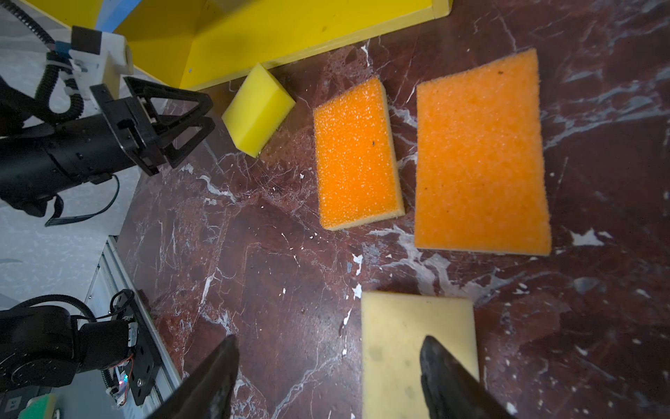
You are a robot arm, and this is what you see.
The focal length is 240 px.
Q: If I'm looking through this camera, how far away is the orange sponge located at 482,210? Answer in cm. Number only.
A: 14
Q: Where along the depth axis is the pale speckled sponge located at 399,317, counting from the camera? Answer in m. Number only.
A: 0.15
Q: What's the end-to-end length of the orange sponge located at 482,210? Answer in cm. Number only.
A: 11
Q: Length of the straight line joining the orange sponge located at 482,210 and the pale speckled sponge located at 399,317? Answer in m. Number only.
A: 0.08
